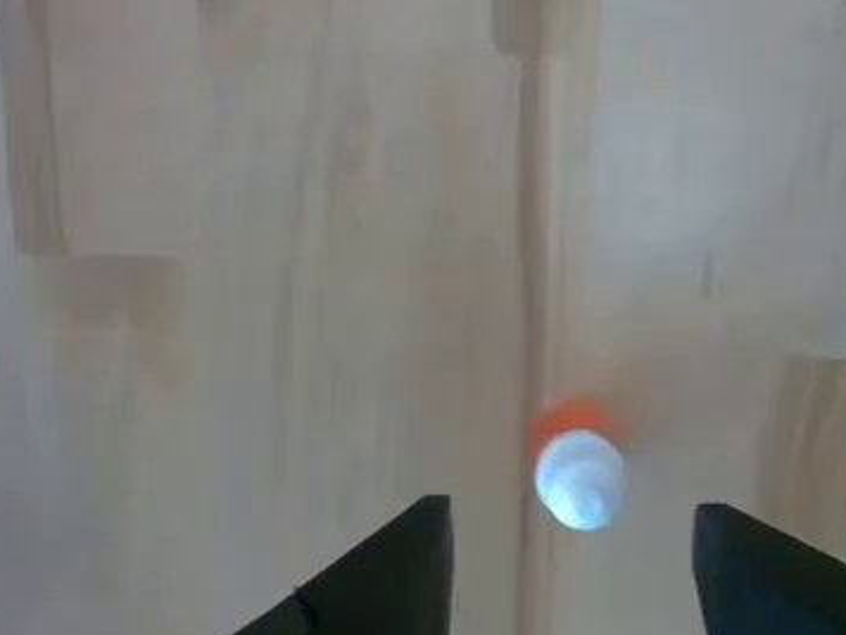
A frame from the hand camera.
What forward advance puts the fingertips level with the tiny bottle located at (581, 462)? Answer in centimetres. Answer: About 4.3 cm, forward only.
